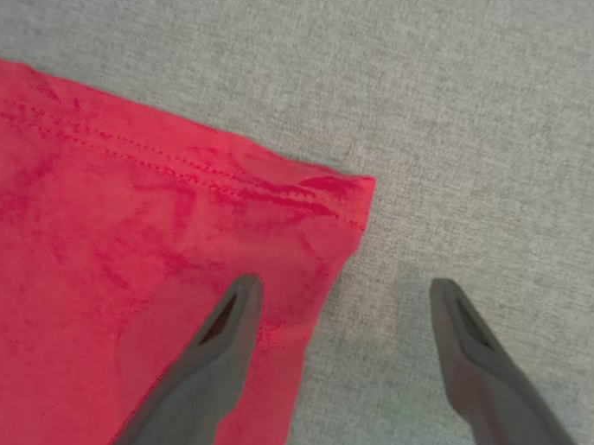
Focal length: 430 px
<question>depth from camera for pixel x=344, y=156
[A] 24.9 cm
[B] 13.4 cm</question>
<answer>B</answer>
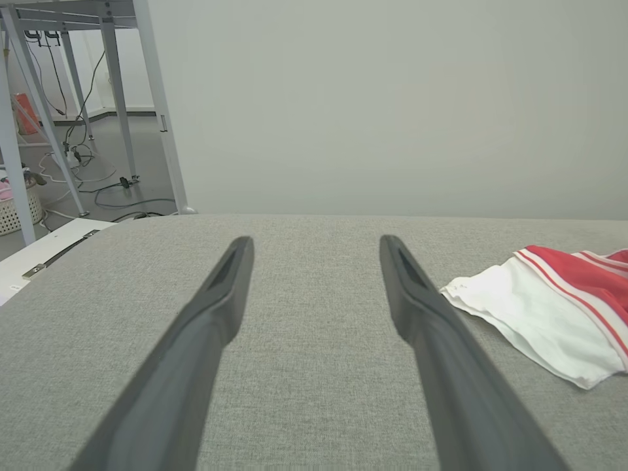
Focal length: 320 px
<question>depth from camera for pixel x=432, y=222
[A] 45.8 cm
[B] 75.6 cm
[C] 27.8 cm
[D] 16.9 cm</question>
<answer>A</answer>
